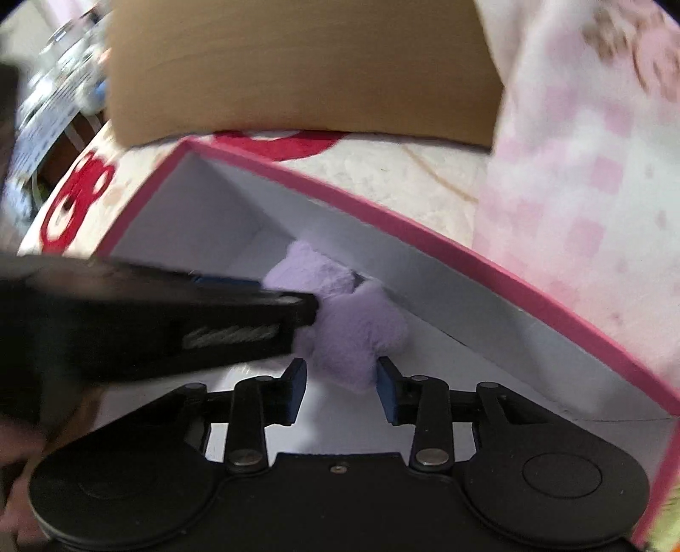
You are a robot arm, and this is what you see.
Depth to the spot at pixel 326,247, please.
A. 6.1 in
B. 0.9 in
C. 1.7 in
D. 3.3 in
A

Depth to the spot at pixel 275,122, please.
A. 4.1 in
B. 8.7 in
B

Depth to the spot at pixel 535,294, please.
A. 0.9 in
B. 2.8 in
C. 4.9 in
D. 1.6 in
B

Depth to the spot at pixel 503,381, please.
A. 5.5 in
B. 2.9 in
A

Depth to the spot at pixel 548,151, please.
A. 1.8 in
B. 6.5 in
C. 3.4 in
C

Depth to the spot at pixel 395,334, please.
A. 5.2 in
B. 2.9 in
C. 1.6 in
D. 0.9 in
A

